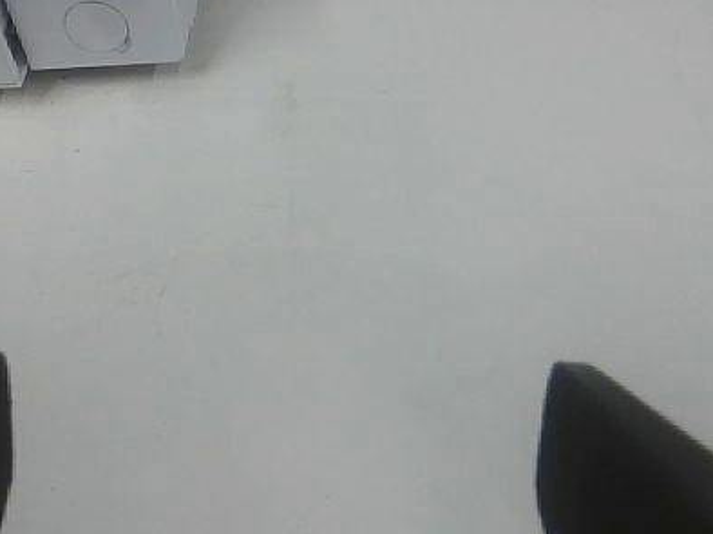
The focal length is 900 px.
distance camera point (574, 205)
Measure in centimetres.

45.2

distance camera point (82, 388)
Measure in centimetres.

39.6

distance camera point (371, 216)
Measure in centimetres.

45.0

